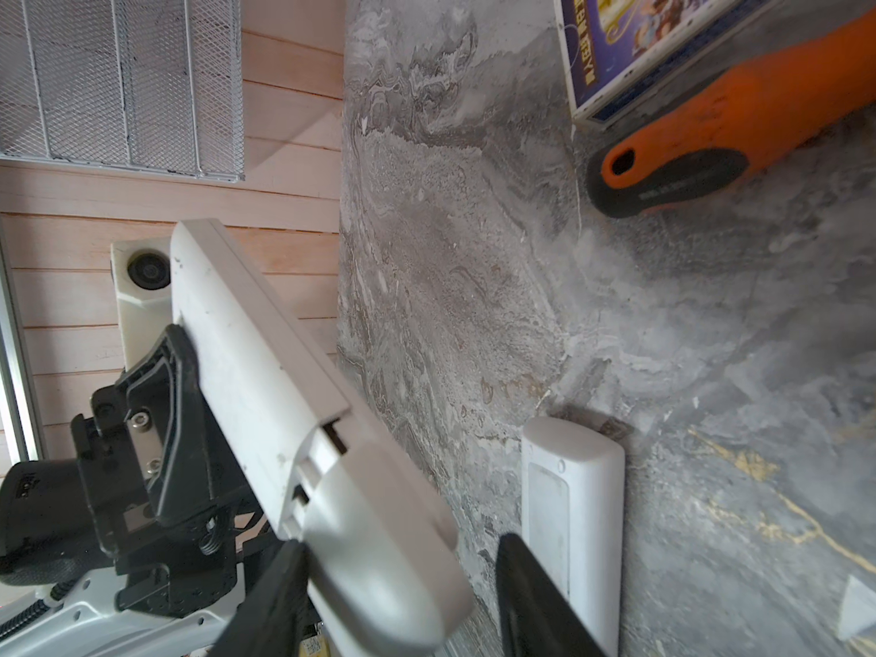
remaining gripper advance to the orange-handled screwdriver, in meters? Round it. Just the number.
0.05
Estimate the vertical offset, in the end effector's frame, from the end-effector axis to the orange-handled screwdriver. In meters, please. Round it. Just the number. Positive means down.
-0.09
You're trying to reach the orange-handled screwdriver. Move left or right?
right
